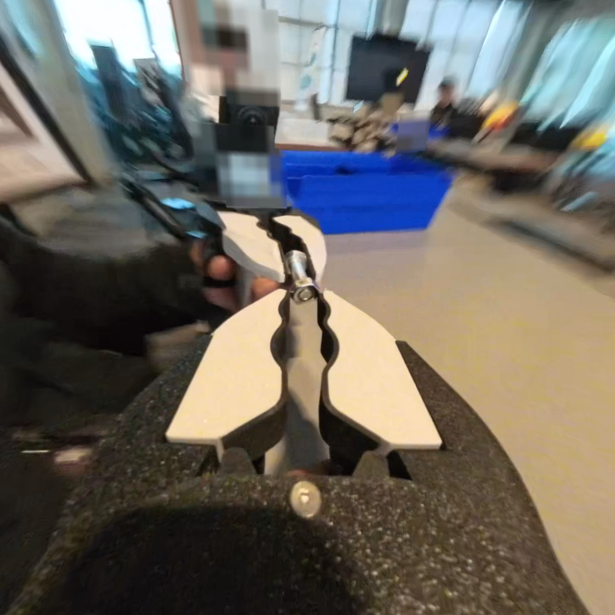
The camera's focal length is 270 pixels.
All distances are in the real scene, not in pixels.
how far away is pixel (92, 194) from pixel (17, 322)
approx. 145.4 inches

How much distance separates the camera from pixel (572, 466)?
approx. 7.4 inches

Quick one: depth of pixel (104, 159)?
approx. 127.2 inches

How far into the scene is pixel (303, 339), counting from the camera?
approx. 10.9 inches

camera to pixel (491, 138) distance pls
approx. 127.5 inches

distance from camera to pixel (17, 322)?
approx. 6.5 inches

